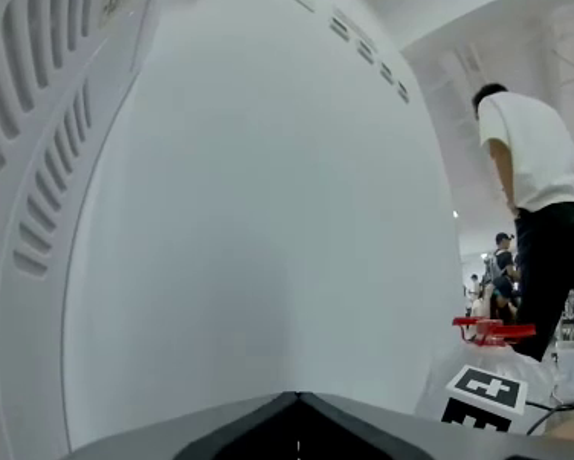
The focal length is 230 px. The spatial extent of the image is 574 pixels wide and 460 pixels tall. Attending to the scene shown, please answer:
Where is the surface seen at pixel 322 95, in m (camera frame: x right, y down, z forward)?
(0.074, -0.291, 0.481)

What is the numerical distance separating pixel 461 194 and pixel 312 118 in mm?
6117

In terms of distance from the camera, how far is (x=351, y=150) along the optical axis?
47.9cm

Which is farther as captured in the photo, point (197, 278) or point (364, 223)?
point (364, 223)

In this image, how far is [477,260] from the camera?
5.140m

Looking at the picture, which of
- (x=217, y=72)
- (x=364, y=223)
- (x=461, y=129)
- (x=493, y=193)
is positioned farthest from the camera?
(x=493, y=193)

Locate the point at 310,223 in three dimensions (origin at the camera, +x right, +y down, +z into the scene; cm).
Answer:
(3.4, -1.0, 34.0)

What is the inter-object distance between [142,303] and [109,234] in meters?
0.068

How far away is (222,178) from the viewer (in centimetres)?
27.0

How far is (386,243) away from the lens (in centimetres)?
46.9

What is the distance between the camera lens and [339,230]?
0.379 metres

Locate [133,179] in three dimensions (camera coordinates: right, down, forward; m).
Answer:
(-0.148, -0.054, 0.207)

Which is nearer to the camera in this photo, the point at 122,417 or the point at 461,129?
the point at 122,417

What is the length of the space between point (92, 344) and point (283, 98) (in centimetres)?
43.0

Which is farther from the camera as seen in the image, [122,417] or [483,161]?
[483,161]

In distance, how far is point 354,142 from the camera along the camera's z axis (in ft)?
1.641

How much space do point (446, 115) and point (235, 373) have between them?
4.190 m

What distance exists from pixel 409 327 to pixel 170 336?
19.26 inches

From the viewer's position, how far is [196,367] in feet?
0.616

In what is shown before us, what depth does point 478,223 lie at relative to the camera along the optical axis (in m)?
4.873

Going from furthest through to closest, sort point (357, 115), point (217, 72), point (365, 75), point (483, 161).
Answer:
point (483, 161) > point (365, 75) > point (357, 115) > point (217, 72)

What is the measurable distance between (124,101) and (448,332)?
93.8cm

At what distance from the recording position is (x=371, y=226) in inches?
17.54
